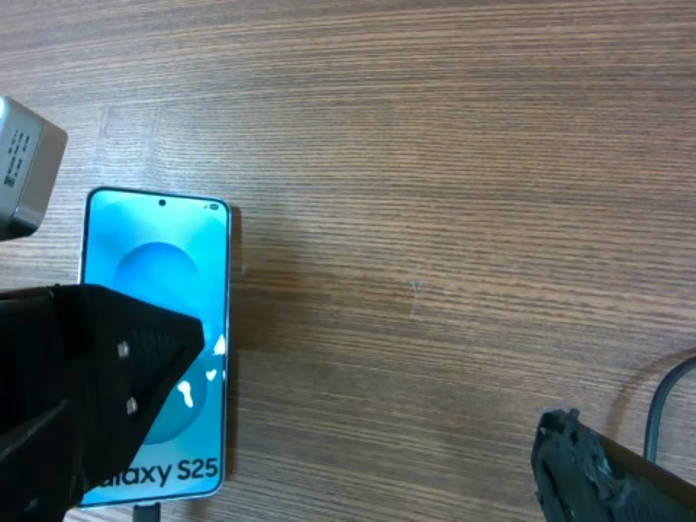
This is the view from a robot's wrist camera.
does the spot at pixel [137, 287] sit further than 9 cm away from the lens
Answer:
yep
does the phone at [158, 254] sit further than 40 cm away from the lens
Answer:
nope
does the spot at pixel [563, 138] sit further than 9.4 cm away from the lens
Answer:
yep
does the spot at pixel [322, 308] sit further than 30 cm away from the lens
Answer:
nope
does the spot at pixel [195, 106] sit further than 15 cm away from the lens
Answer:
yep
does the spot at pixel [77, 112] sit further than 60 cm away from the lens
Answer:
nope
